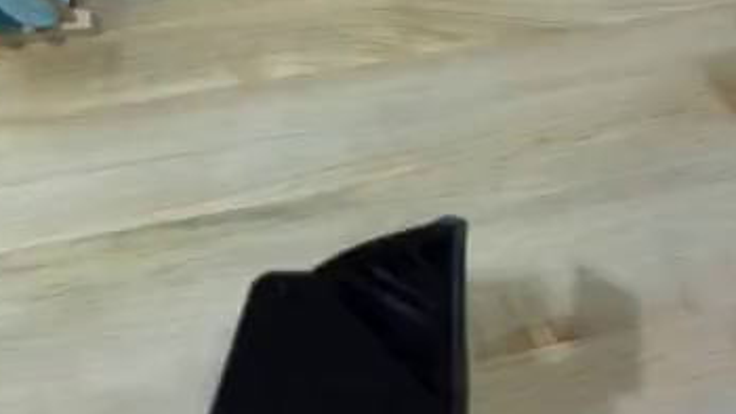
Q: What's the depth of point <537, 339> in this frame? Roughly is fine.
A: Estimated at 53 centimetres.
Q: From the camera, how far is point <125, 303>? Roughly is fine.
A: Close to 55 centimetres.
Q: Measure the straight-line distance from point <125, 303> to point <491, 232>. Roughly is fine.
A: About 26 centimetres apart.
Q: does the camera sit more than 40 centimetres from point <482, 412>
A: Yep
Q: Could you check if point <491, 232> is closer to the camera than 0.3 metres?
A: Nope
